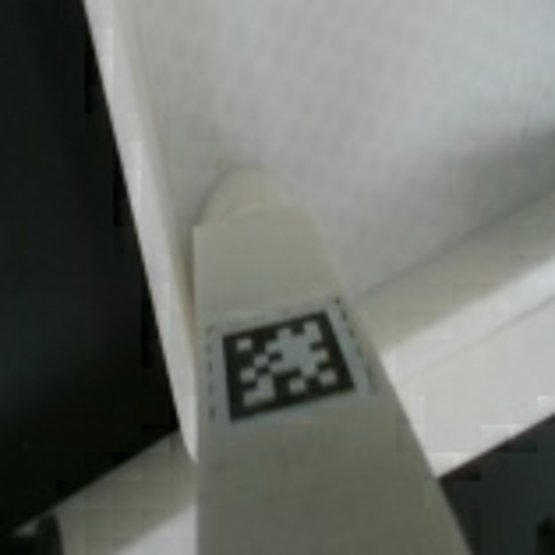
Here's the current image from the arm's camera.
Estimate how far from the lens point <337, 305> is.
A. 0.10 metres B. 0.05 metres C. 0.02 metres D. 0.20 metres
A. 0.10 metres
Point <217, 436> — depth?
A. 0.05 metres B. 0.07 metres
B. 0.07 metres
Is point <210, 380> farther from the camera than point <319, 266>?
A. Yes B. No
B. No
